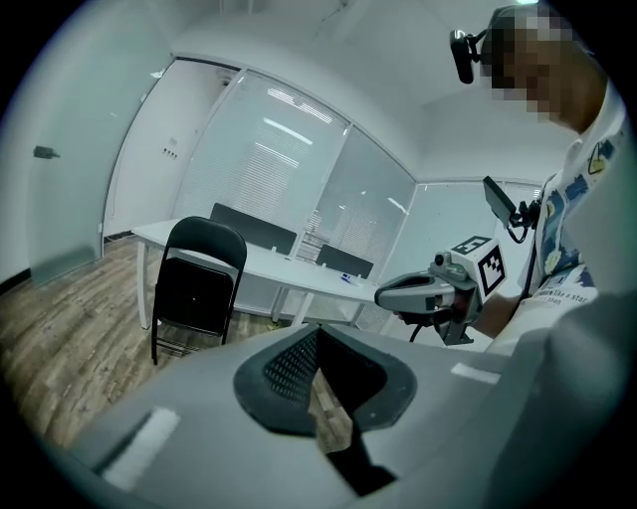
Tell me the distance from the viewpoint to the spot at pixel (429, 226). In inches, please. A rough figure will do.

62 in.

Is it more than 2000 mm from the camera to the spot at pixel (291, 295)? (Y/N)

N.

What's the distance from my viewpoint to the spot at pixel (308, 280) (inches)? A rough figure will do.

42 in.

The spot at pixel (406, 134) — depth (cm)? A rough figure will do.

162 cm.

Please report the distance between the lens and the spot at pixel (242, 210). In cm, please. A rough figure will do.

121 cm.

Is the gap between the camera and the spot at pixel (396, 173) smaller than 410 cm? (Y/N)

Y.

